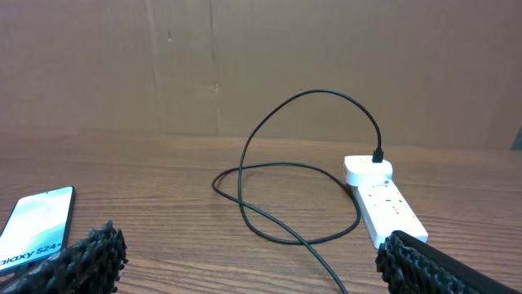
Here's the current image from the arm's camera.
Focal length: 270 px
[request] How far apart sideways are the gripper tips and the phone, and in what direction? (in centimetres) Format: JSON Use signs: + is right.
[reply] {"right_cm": -29.2}
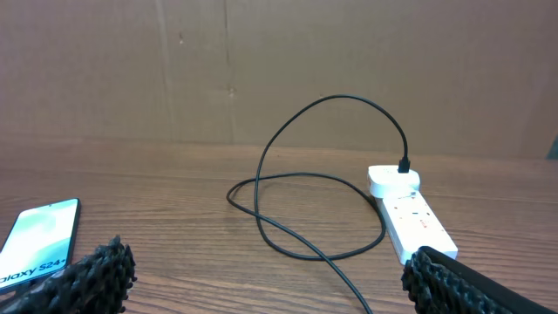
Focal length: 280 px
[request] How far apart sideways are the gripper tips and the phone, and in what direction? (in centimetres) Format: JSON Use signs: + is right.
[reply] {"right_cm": -29.2}
